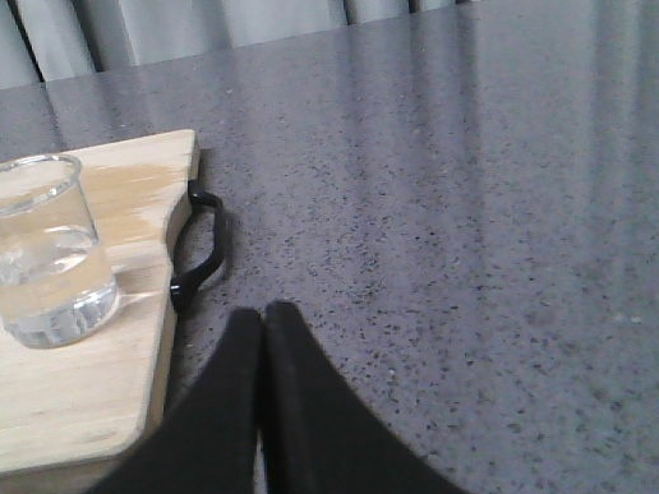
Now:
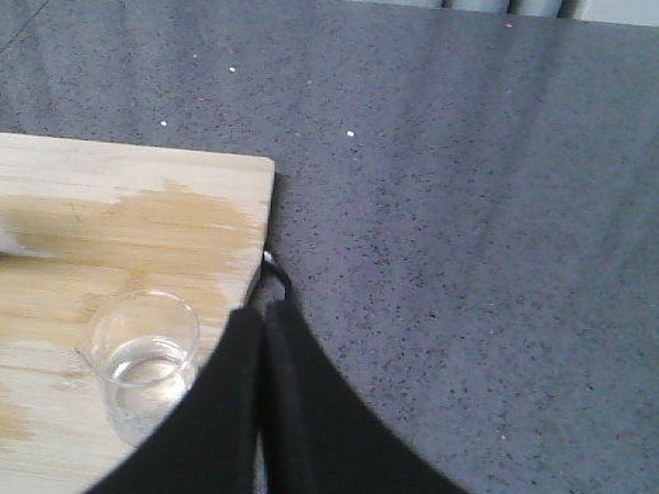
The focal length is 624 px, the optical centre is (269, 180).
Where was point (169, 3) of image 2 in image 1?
[89, 83]
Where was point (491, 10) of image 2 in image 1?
[394, 15]
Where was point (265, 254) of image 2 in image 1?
[192, 190]
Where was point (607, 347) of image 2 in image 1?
[576, 166]
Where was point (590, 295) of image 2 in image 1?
[545, 140]
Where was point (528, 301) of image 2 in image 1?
[481, 159]
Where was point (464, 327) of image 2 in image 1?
[419, 192]
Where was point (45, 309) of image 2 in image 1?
out of view
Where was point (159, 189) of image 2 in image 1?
hidden
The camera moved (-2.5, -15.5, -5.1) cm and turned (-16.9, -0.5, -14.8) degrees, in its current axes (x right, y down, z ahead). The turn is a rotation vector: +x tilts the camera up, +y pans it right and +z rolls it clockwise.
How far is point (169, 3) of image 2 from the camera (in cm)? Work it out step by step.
In image 1: (89, 83)
Lens distortion: small
Corrected for the turn = (89, 83) rotated by (16.9, 0.5, 14.8) degrees = (135, -167)
Shift in y = -167 - 3 = -170 px
Pixels from centre = -167 - 180 = -347 px
Depth = (focal length * move down - pixels from centre * move ahead) / shift = (624 * (-15.5) - (-347) * (-5.1)) / (-170) = (-9672 - 1769.7) / (-170) = -11441.7 / (-170) = 67.3 cm
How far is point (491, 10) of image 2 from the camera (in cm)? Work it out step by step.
In image 1: (394, 15)
Lens distortion: small
Corrected for the turn = (394, 15) rotated by (16.9, 0.5, 14.8) degrees = (484, -158)
Shift in y = -158 - 10 = -168 px
Pixels from centre = -158 - 180 = -338 px
Depth = (focal length * move down - pixels from centre * move ahead) / shift = (624 * (-15.5) - (-338) * (-5.1)) / (-168) = (-9672 - 1723.8) / (-168) = -11395.8 / (-168) = 67.8 cm
